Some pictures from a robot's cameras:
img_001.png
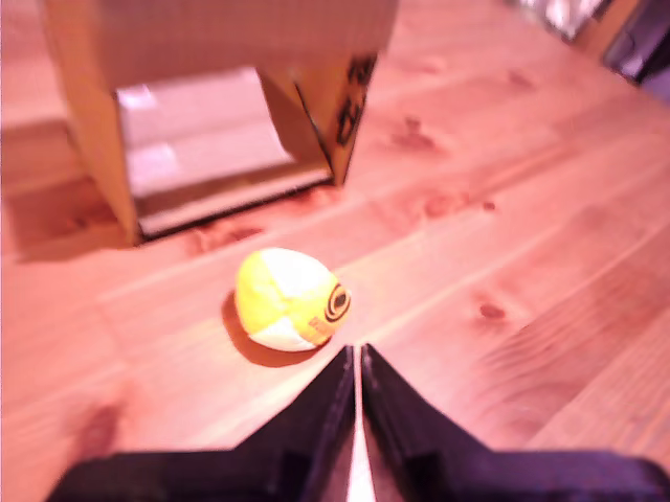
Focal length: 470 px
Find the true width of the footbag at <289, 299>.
approximately 5.6 cm
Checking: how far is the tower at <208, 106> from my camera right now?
approximately 30.7 cm
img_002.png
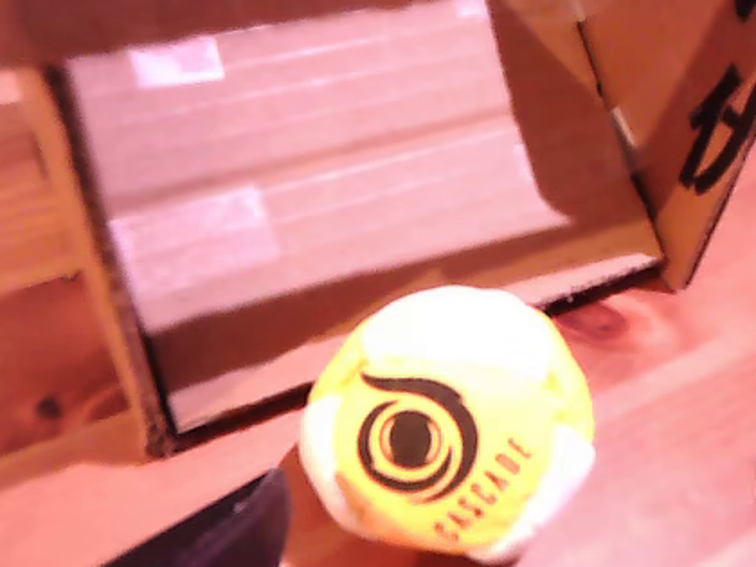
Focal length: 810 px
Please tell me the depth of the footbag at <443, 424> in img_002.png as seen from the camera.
approximately 14.1 cm
